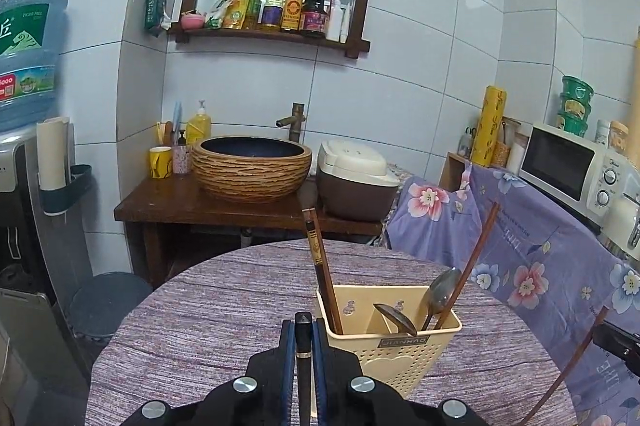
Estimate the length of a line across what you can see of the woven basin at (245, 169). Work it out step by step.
Actual size ≈ 33.6 cm
Opposite edges: (192, 164), (307, 175)
Size in pixels = sqrt((307 - 192)^2 + (175 - 164)^2) = 116 px
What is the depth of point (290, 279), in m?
0.543
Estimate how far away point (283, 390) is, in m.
0.079
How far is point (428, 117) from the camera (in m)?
1.132
